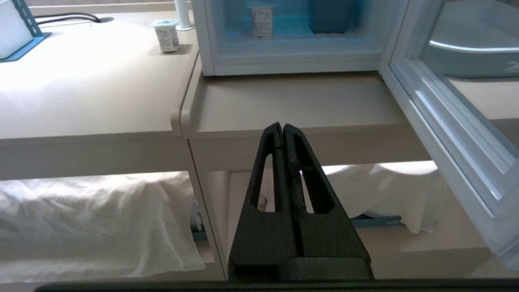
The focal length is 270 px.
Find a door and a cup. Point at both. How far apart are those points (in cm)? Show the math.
Door: at (446, 134), depth ≈ 31.0 cm
Cup: at (167, 35), depth ≈ 61.2 cm
Offset across the image ≈ 49.8 cm
Depth offset = 61.2 - 31.0 = 30.2 cm
Distance = sqrt(offset across the image^2 + depth offset^2) = sqrt(49.8^2 + 30.2^2) = 58.2 cm
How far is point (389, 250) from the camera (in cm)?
77.3
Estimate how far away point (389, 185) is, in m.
0.689
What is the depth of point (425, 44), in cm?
41.7
